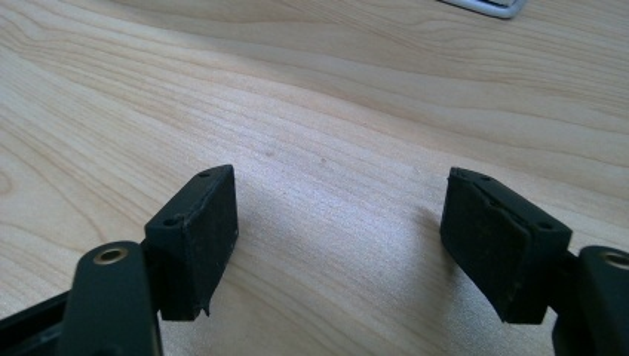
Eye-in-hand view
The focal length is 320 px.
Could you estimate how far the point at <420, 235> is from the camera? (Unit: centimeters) 10.5
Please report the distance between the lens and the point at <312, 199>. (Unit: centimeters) 11.1
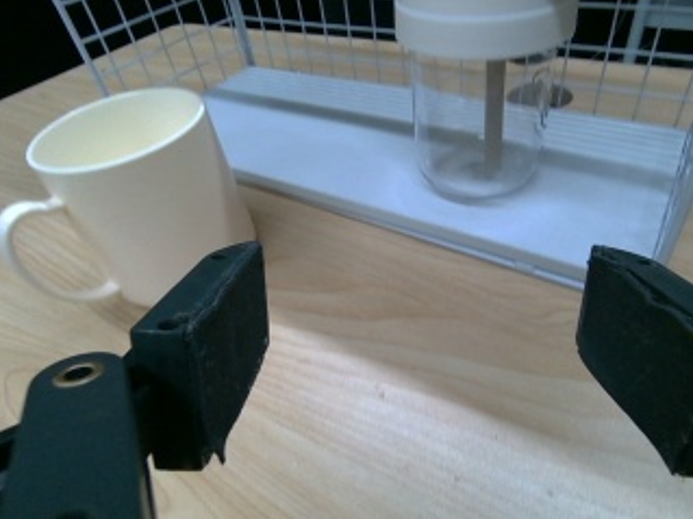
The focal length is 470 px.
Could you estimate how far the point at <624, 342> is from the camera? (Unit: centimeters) 7.7
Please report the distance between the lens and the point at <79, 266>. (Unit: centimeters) 30.8
